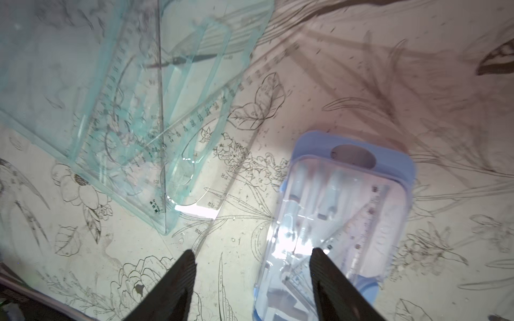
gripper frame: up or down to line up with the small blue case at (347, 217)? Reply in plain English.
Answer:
Move down.
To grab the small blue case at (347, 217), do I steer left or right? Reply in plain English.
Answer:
Easy: right.
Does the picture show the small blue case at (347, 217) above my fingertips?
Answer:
Yes.
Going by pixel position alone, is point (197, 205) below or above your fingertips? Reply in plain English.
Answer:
Point (197, 205) appears above the fingertips in the image.
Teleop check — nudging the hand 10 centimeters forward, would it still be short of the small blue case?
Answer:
No
